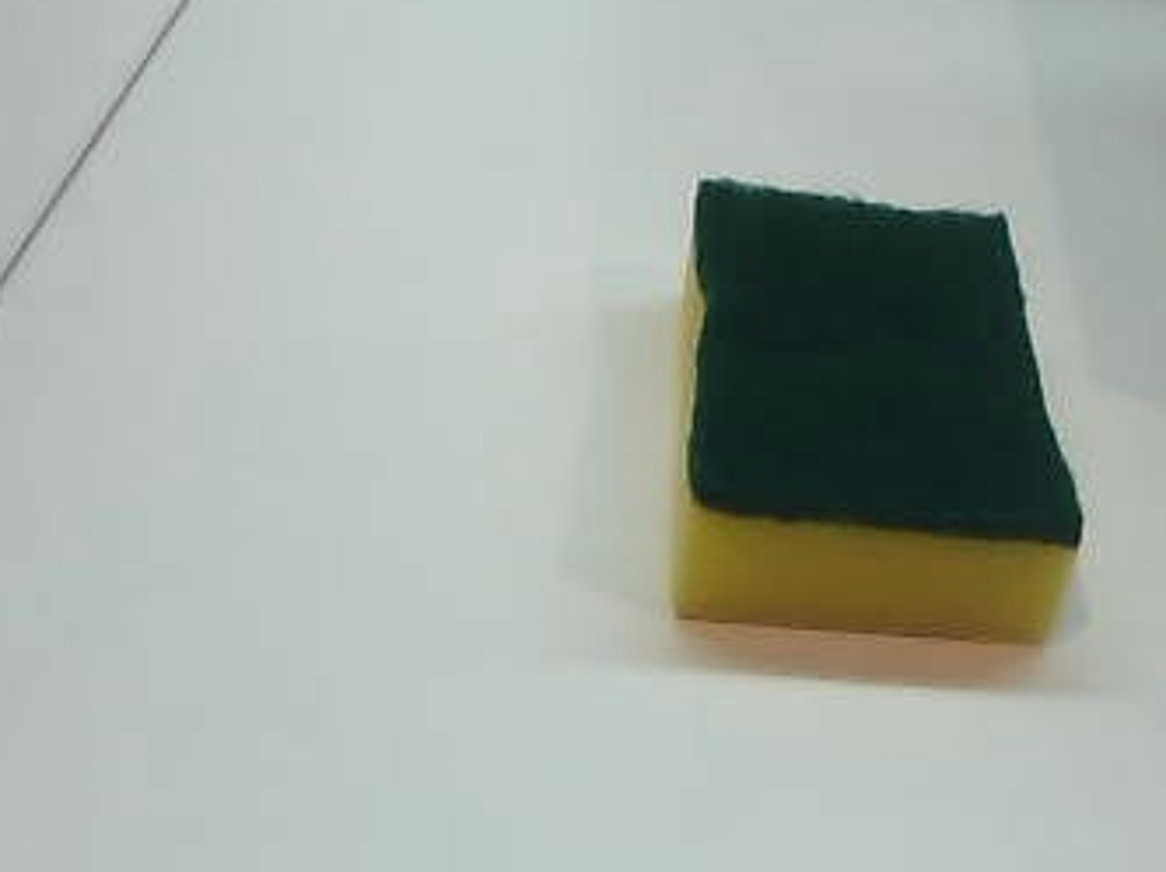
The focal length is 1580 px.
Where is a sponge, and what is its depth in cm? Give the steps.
Position in the image: (877, 467)
Endpoints: (686, 398), (1049, 424)
Span in the image = sqrt((1049 - 686)^2 + (424 - 398)^2) = 364 px
Actual span: about 6.8 cm
Depth = focal length * actual span / span in the image = 1580 * 6.8 / 364 = 29.5 cm
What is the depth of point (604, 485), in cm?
30.8
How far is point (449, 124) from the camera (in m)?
0.41
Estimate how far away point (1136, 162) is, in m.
0.44
